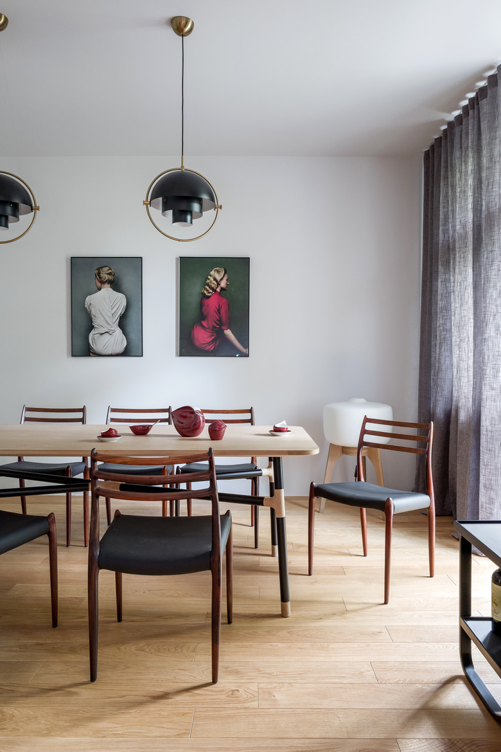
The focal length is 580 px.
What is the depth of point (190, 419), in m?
2.80
